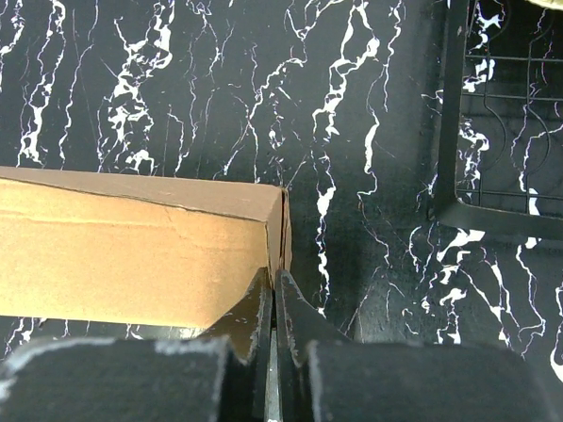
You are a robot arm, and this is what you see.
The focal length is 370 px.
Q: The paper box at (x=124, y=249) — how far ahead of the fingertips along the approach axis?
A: Close to 12 mm.
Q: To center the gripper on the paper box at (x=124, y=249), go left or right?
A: The paper box at (x=124, y=249)? left.
